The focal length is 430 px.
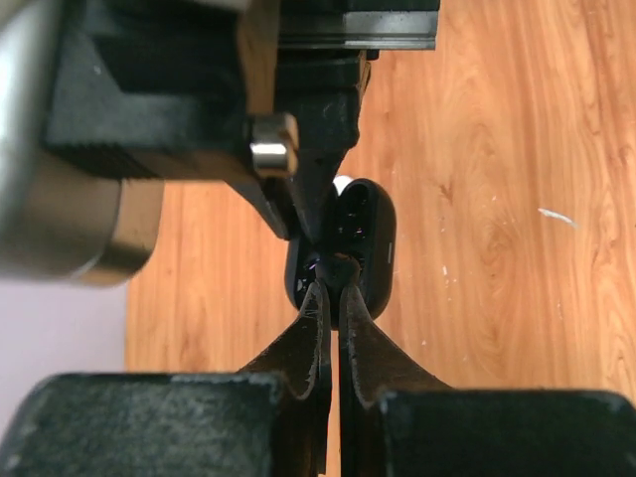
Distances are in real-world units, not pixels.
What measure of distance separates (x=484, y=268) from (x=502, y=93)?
0.164 metres

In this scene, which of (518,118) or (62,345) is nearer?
(518,118)

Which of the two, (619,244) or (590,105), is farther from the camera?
(590,105)

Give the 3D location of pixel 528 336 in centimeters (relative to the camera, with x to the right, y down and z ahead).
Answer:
(17.6, 8.2, 34.8)

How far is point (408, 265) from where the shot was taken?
418mm

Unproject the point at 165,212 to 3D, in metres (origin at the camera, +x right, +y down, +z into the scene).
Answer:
(-0.224, -0.039, 0.644)

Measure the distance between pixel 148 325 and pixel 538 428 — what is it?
658mm

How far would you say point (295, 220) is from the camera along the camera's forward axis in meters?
0.184

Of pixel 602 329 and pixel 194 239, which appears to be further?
pixel 194 239

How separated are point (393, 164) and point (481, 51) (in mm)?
137

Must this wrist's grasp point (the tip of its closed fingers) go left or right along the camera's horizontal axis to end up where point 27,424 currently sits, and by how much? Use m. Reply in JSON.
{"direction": "left", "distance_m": 0.029}

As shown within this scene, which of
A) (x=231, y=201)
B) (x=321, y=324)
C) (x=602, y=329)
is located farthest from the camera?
(x=231, y=201)

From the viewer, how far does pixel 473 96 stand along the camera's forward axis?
0.406 m

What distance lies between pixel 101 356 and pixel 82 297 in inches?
3.47

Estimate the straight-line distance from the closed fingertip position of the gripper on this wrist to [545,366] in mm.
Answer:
273

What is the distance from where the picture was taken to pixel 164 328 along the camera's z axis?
60.6cm

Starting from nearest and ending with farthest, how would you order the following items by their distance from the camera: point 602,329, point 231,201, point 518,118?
point 602,329 → point 518,118 → point 231,201

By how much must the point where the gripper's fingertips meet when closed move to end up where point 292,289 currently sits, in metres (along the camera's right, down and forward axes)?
(-0.017, 0.003, 0.039)

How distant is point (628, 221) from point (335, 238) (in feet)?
0.874

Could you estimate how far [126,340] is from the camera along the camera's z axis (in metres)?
0.649

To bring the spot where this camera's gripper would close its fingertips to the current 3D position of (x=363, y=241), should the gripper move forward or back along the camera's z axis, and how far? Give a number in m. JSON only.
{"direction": "forward", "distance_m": 0.041}

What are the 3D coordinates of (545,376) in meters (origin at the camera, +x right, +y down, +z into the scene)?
(0.184, 0.112, 0.336)

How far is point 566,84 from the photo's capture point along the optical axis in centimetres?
36.0

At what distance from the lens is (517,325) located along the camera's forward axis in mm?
354

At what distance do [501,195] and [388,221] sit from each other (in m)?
0.226

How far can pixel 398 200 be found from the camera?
0.434m

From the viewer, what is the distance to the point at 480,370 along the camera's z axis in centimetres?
36.5
